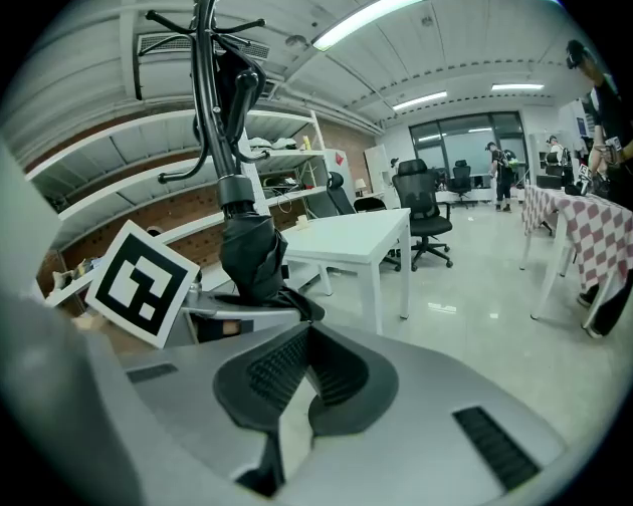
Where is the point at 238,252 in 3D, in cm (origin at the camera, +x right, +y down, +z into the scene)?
(-8.5, 0.0, 15.5)

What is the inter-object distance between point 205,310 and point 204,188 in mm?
1808

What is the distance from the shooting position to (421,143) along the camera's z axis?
132.50 inches

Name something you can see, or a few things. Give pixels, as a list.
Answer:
- umbrella (253, 253)

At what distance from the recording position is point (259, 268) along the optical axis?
16.1 centimetres

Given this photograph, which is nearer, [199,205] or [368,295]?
[368,295]

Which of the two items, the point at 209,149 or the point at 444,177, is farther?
the point at 444,177

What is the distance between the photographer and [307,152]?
1432 mm

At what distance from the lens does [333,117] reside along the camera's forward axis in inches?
94.81

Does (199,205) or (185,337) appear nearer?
(185,337)

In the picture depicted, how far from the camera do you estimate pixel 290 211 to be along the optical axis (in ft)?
6.872

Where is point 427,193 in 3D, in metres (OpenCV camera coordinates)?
(1.285, -0.684, 1.456)

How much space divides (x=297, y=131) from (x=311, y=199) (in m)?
0.957

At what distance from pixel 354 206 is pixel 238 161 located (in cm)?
195.7

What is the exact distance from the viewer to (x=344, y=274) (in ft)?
5.728

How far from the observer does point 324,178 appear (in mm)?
1747

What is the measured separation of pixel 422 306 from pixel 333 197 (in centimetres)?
122.2

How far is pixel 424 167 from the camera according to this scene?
1392 millimetres
